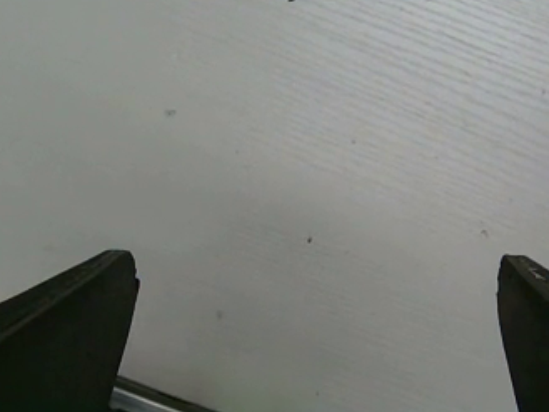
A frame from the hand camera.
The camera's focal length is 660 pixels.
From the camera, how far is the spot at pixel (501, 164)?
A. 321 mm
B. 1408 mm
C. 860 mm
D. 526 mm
A
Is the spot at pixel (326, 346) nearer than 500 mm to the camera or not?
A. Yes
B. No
A
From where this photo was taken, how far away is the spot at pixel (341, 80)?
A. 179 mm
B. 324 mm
B
